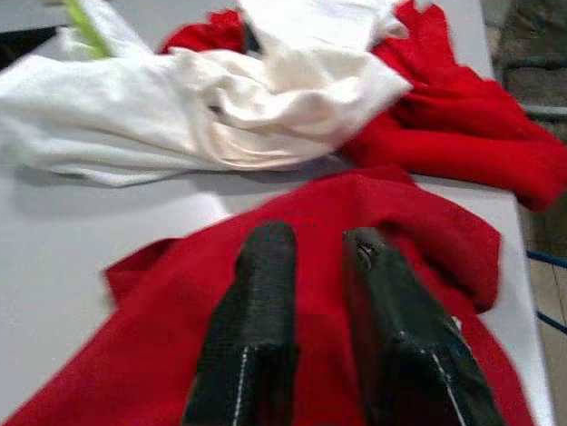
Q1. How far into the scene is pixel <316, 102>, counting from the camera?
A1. About 10.1 in.

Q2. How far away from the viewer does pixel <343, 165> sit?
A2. About 11.9 in.

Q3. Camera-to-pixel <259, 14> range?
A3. About 14.5 in.

